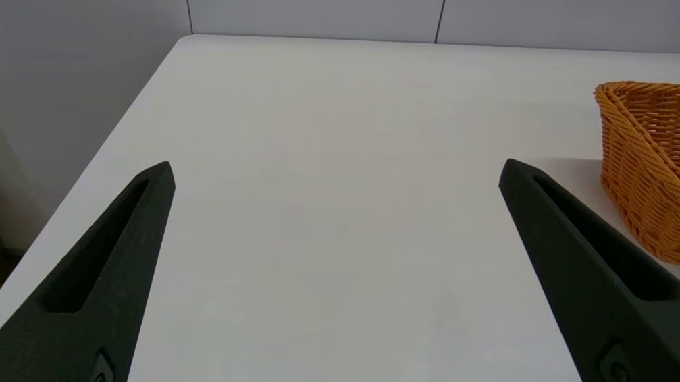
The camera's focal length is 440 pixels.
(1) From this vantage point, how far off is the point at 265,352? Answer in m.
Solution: Depth: 0.282 metres.
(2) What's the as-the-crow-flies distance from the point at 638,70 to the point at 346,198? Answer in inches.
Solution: Close to 21.2 inches.
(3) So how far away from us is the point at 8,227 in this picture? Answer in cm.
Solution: The depth is 89.0 centimetres.
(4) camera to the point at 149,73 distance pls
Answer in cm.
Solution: Estimated at 67.0 centimetres.
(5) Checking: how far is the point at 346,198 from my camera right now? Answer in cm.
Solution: 40.1 centimetres from the camera.
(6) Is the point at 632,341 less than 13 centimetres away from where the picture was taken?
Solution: Yes.
